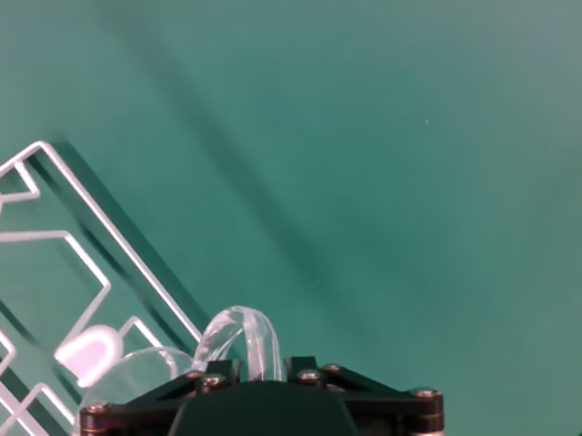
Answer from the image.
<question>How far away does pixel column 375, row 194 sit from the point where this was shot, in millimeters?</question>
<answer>That's 401 millimeters.</answer>
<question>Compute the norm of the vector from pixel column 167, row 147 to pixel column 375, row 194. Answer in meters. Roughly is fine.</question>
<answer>It's about 0.15 meters.</answer>
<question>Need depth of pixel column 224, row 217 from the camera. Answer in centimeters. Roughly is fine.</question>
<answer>About 39 centimeters from the camera.</answer>
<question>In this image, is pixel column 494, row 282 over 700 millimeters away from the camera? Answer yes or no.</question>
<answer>No</answer>
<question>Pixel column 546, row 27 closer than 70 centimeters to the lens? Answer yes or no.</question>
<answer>Yes</answer>
